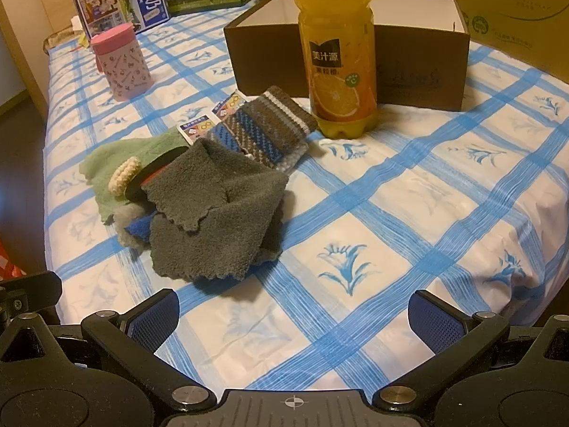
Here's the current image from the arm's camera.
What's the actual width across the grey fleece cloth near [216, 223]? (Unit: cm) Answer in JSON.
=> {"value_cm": 12.3}
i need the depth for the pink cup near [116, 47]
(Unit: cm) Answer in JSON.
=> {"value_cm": 54.2}
